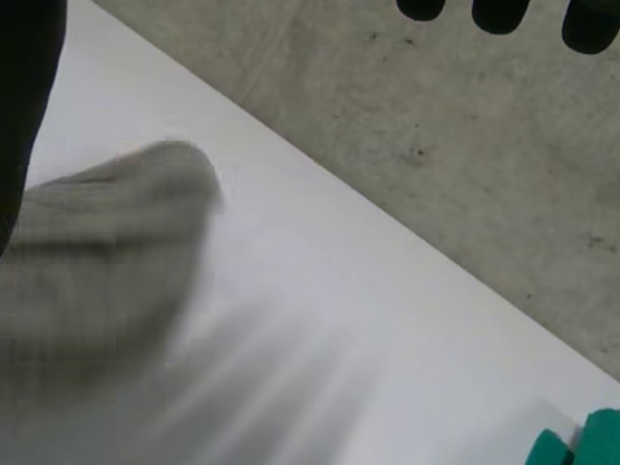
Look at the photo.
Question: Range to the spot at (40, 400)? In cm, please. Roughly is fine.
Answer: 24 cm

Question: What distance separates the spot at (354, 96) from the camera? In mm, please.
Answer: 675 mm

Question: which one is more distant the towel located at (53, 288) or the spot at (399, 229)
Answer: The spot at (399, 229)

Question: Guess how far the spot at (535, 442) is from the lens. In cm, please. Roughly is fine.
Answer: 42 cm

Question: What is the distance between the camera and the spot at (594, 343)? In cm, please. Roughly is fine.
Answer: 64 cm

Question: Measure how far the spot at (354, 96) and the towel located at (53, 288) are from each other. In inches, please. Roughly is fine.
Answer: 18 in

